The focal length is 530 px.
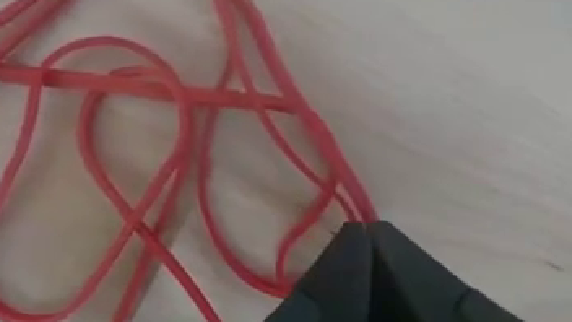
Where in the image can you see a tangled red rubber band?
(108, 85)

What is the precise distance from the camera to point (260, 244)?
0.119 m

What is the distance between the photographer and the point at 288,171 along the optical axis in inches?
4.57

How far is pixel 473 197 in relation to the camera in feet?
0.391

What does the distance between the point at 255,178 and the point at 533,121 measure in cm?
6.4

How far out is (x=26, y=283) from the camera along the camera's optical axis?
11.8 cm

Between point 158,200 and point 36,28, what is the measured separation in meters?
0.042

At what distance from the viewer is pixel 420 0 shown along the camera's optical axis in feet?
0.363

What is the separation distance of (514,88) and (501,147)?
0.53 inches

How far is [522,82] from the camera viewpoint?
0.115 meters

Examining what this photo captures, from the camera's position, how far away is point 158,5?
0.356 ft

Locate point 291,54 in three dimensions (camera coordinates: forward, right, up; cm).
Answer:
(11.2, 0.1, 2.2)

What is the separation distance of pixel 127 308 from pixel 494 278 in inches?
3.37

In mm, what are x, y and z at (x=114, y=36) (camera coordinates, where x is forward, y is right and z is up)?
(109, -34, 25)

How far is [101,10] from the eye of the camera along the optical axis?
0.355 ft
